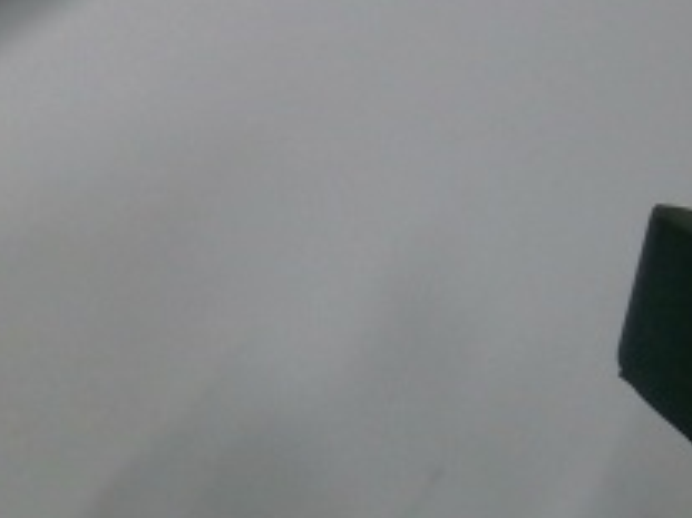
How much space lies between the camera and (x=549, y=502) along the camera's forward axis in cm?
14.3

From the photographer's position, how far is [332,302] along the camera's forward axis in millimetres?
161

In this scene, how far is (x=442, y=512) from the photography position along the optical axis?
0.14 metres

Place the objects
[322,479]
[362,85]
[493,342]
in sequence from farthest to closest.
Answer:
[362,85]
[493,342]
[322,479]

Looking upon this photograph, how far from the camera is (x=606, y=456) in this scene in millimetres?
149

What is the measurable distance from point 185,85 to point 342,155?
0.05 m

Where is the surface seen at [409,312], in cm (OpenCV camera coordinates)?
(1.3, 1.2, 16.2)

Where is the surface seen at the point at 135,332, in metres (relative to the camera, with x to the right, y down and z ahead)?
(-0.045, 0.016, 0.152)

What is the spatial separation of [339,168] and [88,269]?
0.07 meters

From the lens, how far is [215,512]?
0.438 ft

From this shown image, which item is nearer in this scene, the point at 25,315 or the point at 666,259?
the point at 666,259

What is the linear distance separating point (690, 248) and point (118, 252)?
11.6 cm

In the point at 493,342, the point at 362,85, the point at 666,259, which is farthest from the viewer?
the point at 362,85

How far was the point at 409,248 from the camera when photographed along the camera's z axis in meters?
0.17

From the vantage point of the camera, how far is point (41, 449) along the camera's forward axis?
0.14 meters

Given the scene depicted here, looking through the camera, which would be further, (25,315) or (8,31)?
(8,31)

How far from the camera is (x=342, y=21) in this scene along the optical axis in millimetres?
211

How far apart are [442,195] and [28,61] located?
11.9 centimetres

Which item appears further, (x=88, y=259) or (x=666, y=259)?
(x=88, y=259)

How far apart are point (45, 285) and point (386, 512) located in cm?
8.7

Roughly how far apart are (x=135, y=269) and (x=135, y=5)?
3.66 inches

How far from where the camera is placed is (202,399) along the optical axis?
0.14 metres

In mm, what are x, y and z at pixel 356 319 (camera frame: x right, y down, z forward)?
(2, 13, 159)
